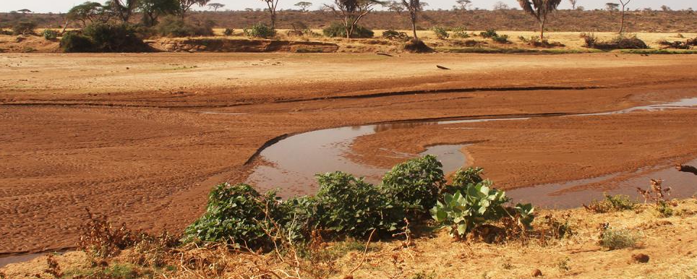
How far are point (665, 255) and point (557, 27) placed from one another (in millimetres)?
64861

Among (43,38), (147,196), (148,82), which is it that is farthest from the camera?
(43,38)

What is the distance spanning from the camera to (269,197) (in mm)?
7569

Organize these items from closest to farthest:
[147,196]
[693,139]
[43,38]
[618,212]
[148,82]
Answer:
[618,212] → [147,196] → [693,139] → [148,82] → [43,38]

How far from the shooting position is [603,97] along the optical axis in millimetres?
21069

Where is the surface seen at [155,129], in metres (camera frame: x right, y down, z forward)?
(-4.42, -0.23, 15.31)

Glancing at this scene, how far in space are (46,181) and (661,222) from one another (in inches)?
355

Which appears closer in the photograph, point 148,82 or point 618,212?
point 618,212

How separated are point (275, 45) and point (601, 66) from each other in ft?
62.3

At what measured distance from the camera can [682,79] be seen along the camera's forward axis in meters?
25.9

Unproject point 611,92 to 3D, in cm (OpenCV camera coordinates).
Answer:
(923, -166, 2230)

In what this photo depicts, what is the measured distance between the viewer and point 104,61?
103 feet

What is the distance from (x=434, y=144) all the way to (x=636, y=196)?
4.91 m

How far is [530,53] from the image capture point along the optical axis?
39.3 m

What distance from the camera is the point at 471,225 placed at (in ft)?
23.4

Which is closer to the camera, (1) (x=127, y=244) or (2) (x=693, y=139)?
(1) (x=127, y=244)

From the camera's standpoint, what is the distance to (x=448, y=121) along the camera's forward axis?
664 inches

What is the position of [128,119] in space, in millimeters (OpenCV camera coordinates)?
(-5474, -497, 16636)

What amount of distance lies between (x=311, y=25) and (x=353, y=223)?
61044 mm

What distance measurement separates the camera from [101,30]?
3864 centimetres

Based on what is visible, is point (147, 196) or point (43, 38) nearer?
point (147, 196)

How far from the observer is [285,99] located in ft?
67.3

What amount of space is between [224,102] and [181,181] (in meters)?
9.35
